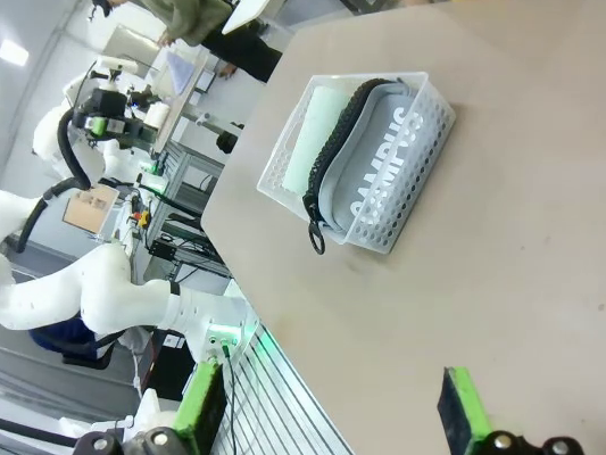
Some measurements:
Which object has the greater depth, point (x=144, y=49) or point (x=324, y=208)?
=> Point (x=144, y=49) is further.
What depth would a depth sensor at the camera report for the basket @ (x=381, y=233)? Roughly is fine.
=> Around 463 millimeters.
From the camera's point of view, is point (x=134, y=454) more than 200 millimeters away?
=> No.
